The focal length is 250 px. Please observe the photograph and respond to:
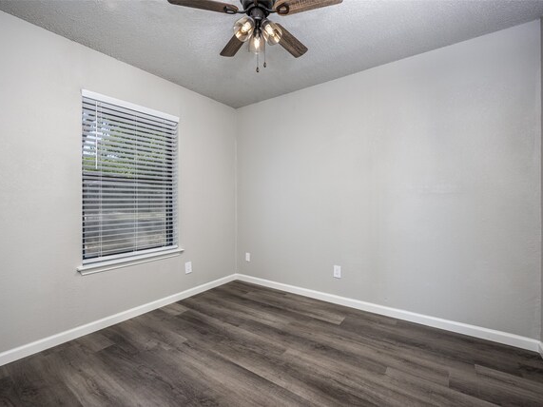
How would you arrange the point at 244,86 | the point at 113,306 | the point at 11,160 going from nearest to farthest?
the point at 11,160, the point at 113,306, the point at 244,86

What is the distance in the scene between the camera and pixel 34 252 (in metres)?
2.03

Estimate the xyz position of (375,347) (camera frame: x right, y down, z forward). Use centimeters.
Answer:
(83, 115, 192)

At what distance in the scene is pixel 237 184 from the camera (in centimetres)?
373

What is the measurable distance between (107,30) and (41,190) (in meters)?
1.39

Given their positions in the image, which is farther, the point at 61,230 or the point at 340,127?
the point at 340,127

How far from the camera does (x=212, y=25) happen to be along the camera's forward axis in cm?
194

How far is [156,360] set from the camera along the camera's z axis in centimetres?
187

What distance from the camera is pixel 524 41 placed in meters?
1.81

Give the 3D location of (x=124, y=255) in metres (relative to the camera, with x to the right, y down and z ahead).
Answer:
(-1.47, 0.52, 2.55)

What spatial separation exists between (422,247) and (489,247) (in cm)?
49

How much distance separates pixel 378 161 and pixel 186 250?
8.00 feet

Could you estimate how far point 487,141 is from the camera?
1949 mm

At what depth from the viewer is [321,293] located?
287cm

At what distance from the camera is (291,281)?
3.15 m

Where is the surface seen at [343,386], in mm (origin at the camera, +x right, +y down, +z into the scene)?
(464, 1160, 1535)

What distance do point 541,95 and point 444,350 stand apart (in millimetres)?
2082

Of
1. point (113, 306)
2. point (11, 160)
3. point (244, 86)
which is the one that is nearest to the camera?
point (11, 160)

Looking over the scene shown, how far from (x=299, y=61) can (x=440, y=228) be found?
6.81 ft

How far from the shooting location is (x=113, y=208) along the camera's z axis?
2.49 m

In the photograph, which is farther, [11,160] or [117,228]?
[117,228]

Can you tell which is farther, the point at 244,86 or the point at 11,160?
the point at 244,86

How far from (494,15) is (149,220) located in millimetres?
3532
